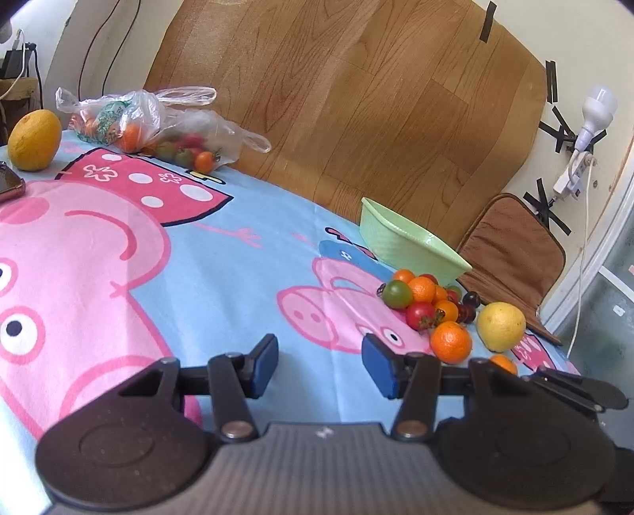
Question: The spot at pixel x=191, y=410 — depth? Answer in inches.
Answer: 4.3

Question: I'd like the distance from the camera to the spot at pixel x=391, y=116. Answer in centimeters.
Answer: 46.6

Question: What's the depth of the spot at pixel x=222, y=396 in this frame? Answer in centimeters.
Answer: 7.3

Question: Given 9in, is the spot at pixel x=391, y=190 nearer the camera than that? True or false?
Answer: False.

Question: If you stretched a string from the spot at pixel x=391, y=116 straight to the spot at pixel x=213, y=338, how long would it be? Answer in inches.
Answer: 19.0

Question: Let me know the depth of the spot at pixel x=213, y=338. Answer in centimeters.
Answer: 15.1

